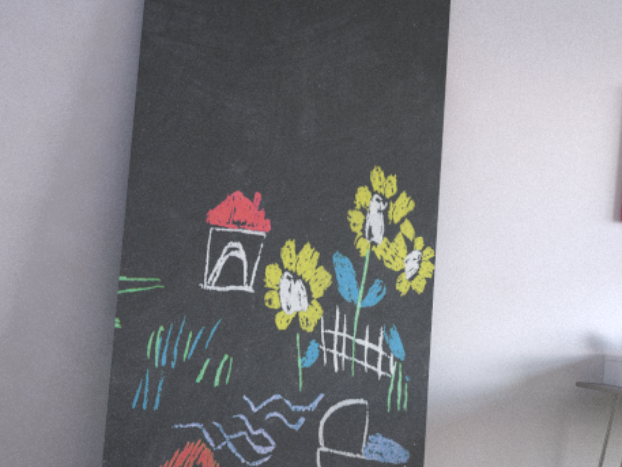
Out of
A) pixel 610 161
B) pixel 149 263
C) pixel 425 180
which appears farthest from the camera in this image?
pixel 610 161

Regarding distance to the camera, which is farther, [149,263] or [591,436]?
[591,436]

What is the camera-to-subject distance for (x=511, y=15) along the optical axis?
155 inches

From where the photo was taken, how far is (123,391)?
341 centimetres

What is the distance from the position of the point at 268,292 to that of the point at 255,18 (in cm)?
83

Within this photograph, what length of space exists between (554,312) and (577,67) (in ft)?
2.61

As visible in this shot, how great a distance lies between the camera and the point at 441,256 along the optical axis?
3845 mm

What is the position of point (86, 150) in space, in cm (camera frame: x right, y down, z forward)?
(-67, -25, 357)

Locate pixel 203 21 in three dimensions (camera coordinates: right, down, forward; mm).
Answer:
(-324, -637, 3618)

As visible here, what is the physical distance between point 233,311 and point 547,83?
1290 mm

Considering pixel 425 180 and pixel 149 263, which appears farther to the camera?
pixel 425 180

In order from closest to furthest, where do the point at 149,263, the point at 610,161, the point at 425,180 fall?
the point at 149,263 → the point at 425,180 → the point at 610,161

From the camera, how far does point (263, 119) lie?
3626 millimetres

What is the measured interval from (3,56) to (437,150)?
4.41ft

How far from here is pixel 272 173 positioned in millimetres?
3609

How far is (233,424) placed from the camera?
3476 millimetres

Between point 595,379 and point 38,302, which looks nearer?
point 38,302

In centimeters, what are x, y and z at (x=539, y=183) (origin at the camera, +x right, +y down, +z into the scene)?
(73, -16, 394)

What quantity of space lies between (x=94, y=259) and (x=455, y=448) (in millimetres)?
1282

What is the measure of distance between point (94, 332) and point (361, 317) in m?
0.80

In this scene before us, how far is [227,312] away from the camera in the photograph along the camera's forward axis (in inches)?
138

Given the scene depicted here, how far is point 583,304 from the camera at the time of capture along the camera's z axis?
3.96 m

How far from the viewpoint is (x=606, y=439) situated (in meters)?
3.86
